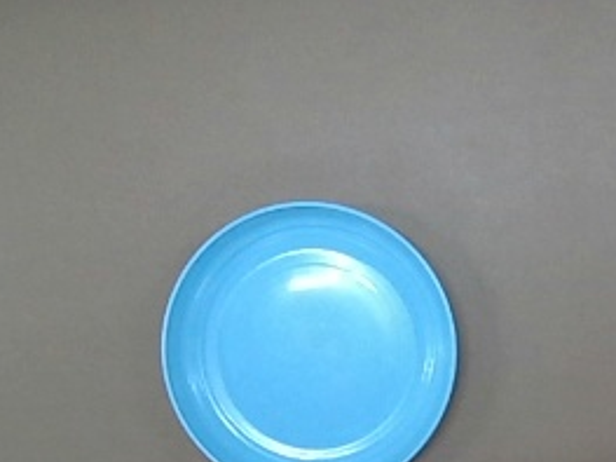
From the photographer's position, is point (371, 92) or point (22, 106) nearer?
point (371, 92)

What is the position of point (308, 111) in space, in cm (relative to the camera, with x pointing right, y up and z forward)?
(0.2, 8.0, 64.2)

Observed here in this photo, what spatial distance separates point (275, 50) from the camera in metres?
0.650

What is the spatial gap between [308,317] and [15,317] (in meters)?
0.210

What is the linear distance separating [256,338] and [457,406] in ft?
0.477

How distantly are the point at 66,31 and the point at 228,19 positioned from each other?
0.373 feet

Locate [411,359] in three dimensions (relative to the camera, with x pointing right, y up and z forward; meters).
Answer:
(0.070, -0.087, 0.607)

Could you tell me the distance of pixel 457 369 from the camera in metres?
0.609

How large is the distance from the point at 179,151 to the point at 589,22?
0.292 meters

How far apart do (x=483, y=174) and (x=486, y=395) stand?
15.0 centimetres

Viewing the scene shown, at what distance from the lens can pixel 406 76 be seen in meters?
0.630

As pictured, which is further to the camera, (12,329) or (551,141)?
(12,329)

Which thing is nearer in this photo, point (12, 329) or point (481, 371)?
point (481, 371)

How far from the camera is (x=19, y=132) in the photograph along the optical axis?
2.242 ft

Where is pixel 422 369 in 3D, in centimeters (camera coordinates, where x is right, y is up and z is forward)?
(7.7, -9.3, 60.3)

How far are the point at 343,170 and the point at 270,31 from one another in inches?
4.18

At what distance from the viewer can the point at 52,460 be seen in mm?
664

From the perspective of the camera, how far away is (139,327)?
657 millimetres

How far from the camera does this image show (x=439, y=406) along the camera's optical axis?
23.17 inches

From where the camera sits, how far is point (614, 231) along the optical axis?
59.4 centimetres

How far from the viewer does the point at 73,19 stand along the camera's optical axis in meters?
0.680
